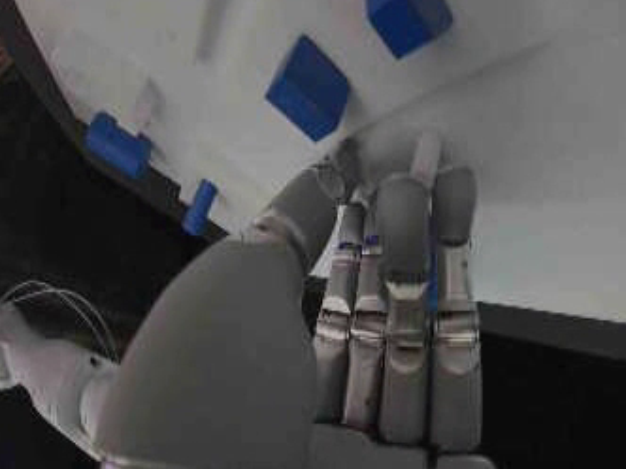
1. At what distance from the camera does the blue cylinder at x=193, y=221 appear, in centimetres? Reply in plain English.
Seen from the camera, the blue cylinder at x=193, y=221 lies at a depth of 19.2 centimetres.
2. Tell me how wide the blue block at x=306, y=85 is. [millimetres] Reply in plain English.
A grasp on the blue block at x=306, y=85 requires a jaw opening of about 20 millimetres.
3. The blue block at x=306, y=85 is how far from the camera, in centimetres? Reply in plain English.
The estimated depth of the blue block at x=306, y=85 from the camera is 6.3 centimetres.
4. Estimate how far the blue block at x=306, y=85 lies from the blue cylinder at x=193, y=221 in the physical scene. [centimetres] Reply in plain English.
Taking depth into account, the blue cylinder at x=193, y=221 and the blue block at x=306, y=85 are 15.2 centimetres apart.
